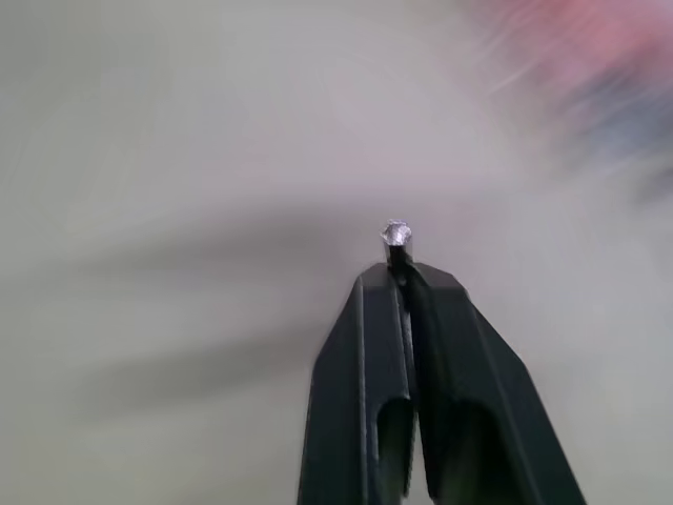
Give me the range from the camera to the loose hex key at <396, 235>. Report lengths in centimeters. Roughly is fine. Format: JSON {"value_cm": 10}
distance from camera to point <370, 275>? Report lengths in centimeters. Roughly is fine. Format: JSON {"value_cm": 9}
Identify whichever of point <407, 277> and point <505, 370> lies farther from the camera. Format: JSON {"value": "point <407, 277>"}
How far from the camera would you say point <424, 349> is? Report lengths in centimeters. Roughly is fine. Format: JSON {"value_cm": 7}
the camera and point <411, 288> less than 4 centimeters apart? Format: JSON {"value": false}
